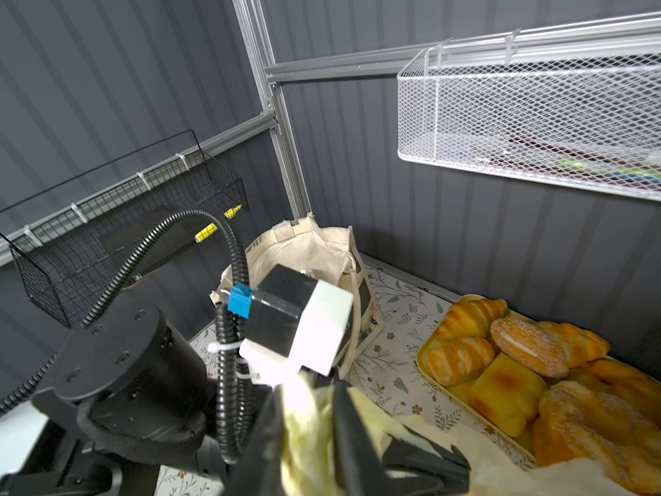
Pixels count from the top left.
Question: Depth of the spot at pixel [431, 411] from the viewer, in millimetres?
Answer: 494 mm

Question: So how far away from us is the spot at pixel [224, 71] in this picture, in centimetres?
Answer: 61.5 cm

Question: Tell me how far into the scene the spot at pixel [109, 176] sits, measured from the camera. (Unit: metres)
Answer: 0.511 m

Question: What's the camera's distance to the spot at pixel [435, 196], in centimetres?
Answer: 58.3 cm

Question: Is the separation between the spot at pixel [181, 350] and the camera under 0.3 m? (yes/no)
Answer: yes

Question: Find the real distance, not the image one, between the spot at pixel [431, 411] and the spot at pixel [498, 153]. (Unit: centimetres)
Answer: 39.8 cm

